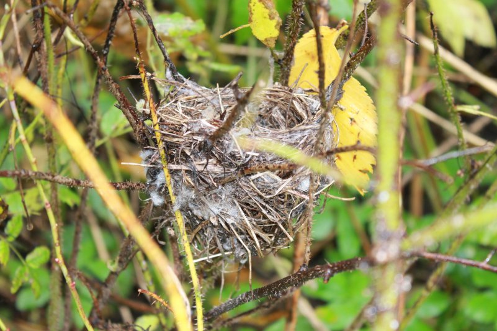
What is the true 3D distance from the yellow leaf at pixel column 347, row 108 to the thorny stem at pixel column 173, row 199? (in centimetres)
9.1 cm

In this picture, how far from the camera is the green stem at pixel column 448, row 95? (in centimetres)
37.4 cm

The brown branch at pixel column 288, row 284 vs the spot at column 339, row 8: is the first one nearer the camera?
Yes

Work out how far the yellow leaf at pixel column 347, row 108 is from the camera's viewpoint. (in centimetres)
35.4 cm

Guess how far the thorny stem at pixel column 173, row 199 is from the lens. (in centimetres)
32.7 cm

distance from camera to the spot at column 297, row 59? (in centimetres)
36.3 cm

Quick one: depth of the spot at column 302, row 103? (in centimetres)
37.6 cm

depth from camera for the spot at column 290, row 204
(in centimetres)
34.8 cm

